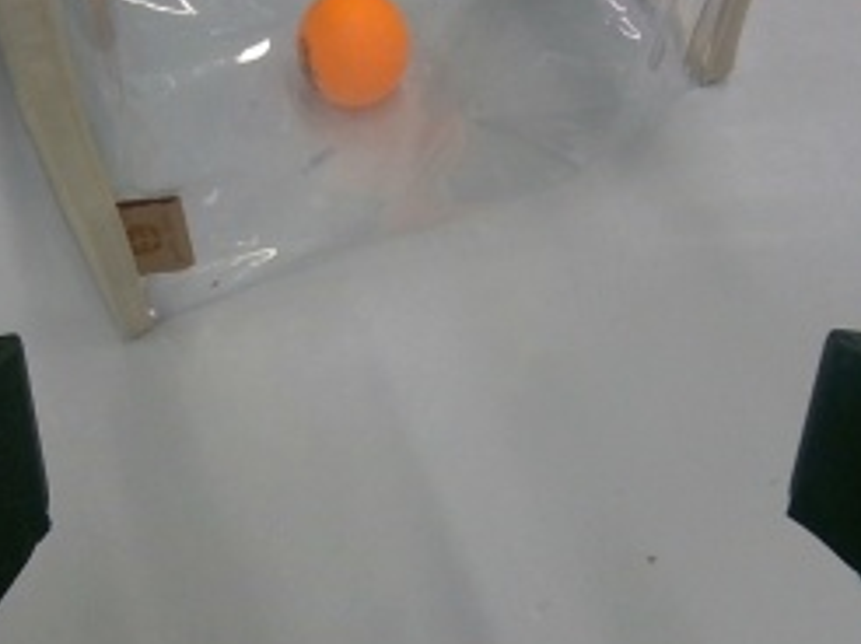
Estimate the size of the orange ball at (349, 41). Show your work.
Physical size ≈ 4.0 cm
Endpoints: (313, 5), (394, 86)
Size in the image = sqrt((394 - 313)^2 + (86 - 5)^2) = 115 px
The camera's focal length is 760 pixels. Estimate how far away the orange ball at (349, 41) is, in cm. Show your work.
Distance from the camera = focal length * physical size / size in the image = 760 * 4.0 / 115 = 26.4 cm
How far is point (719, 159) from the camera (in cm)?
27.2
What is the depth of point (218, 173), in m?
0.284
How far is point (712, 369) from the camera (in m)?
0.242
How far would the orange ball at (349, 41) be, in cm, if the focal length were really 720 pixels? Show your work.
Distance from the camera = focal length * physical size / size in the image = 720 * 4.0 / 115 = 25.0 cm
